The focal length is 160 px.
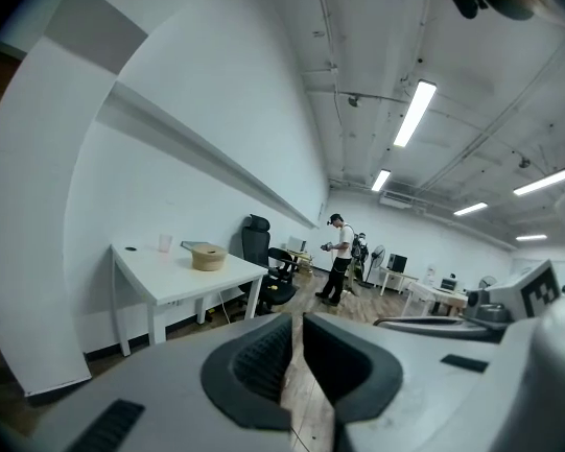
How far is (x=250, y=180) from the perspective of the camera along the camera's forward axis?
5.506 ft

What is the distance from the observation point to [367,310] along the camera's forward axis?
254.3cm

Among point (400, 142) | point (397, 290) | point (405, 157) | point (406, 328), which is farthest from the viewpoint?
point (397, 290)

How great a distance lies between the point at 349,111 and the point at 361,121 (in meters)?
0.340

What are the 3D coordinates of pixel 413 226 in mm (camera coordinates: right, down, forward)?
(4509, -44, 4437)

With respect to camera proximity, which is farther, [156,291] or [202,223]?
[202,223]

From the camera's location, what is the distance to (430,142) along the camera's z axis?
208.7 cm

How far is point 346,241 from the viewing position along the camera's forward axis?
8.832 ft

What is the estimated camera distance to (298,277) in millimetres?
3905

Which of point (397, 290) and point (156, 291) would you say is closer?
point (156, 291)

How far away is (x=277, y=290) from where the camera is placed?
1.573m

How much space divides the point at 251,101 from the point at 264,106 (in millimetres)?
218

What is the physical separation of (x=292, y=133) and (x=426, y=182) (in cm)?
420.2

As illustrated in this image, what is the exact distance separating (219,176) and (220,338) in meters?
1.426

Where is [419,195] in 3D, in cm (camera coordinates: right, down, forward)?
(439.9, -104.3, 401.8)

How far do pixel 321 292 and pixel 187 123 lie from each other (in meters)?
3.145

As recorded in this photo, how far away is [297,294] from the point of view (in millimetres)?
2718

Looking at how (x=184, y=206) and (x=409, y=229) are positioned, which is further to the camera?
(x=409, y=229)

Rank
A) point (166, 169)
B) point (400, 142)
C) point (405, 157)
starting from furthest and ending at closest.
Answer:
point (405, 157) → point (400, 142) → point (166, 169)

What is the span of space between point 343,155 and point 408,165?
5.630 ft

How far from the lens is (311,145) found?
110.14 inches

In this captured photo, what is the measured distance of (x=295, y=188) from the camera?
253.7 centimetres

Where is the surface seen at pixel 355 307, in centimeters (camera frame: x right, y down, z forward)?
(139.8, 158.0, 262.7)
